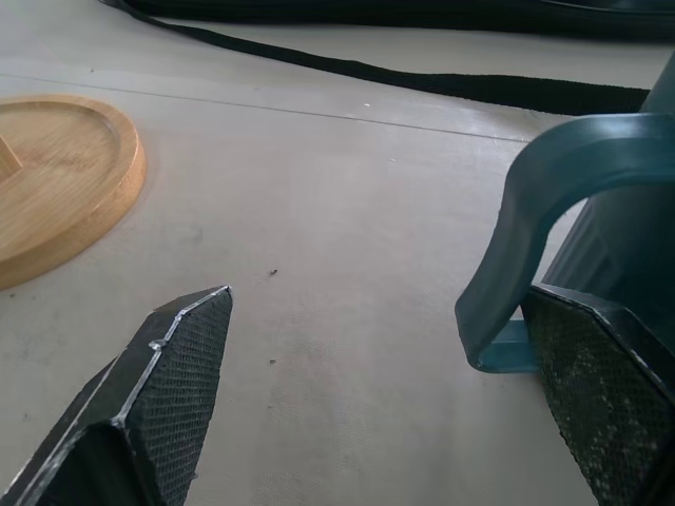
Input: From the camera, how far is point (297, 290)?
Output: Roughly 151 mm.
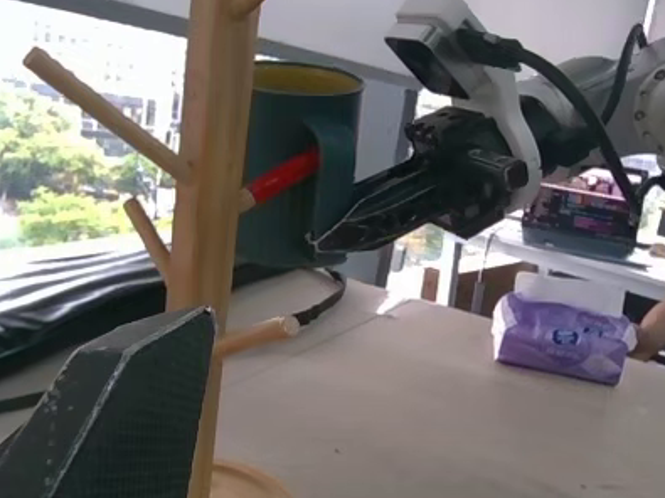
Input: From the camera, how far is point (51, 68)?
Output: Roughly 238 mm.
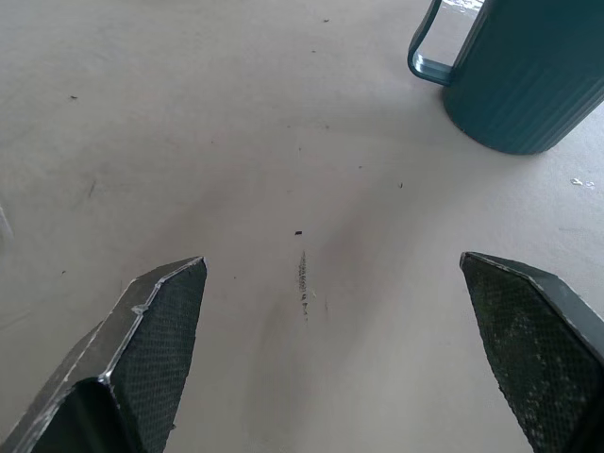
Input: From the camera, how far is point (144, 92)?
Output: Roughly 192 mm.
